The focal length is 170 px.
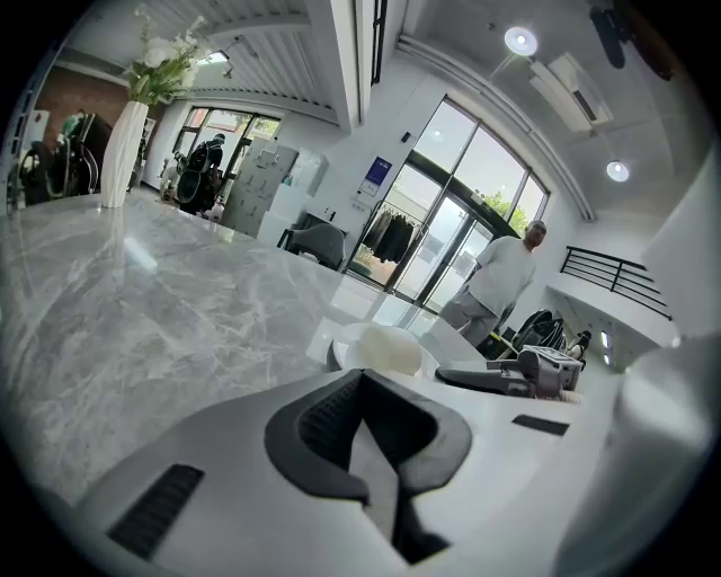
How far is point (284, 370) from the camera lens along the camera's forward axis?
14.6 centimetres

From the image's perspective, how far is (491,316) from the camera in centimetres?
117.8

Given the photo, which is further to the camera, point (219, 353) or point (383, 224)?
point (383, 224)

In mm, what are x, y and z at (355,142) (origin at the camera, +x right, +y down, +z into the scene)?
(-85, -2560, 2459)

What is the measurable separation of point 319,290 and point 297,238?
118.1cm

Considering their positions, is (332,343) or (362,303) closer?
(332,343)

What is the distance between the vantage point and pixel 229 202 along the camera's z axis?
2.368 metres

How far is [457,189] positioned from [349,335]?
12.768 ft

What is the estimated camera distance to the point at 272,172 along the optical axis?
2.254 m

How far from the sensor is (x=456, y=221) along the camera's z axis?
3.160m

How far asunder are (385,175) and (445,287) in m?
2.639

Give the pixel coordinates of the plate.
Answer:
(344, 349)

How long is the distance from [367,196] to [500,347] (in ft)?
13.946

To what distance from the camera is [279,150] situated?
2141 millimetres

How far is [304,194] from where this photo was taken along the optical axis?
237.6cm

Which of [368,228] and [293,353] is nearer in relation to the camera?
[293,353]

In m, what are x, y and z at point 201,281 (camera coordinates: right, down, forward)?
(-0.211, -0.009, 0.178)

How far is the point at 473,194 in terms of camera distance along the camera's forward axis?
2.891 metres
